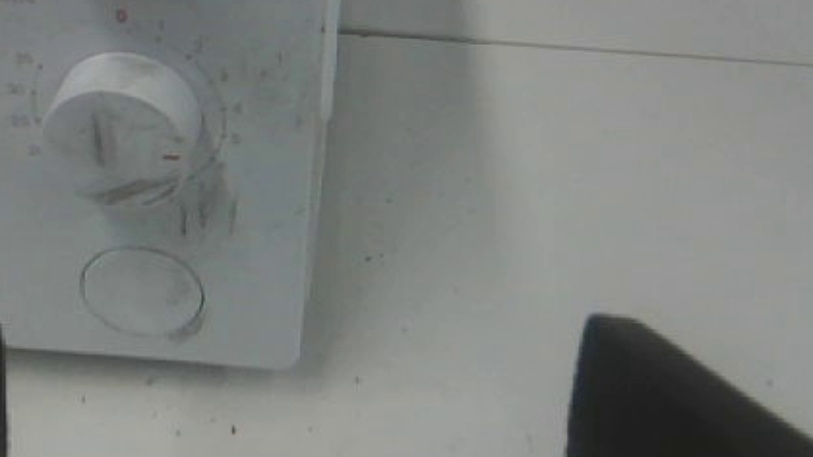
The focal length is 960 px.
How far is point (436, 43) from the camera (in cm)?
51.8
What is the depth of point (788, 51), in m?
0.525
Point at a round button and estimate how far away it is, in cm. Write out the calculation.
Location: (140, 285)
Edges: (79, 281), (203, 302)
Size in the image = sqrt((203 - 79)^2 + (302 - 281)^2) = 126 px
Actual size ≈ 3.7 cm
Distance from the camera = focal length * actual size / size in the image = 960 * 3.7 / 126 = 28.2 cm
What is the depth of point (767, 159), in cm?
44.0
